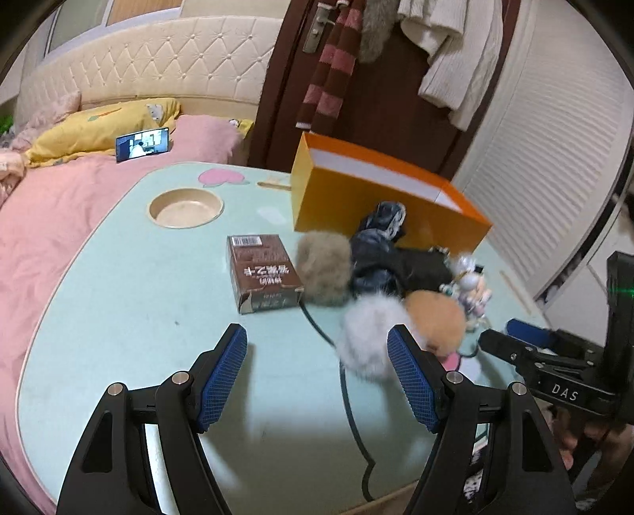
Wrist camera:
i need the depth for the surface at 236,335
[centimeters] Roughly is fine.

~10 cm

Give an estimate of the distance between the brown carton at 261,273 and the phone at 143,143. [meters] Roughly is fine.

~0.61 m

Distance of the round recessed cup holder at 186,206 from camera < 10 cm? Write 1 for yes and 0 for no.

0

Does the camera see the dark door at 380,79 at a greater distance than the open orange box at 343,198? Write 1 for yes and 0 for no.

1

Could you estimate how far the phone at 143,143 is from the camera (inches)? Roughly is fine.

~18 in

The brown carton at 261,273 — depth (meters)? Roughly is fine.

~0.15 m

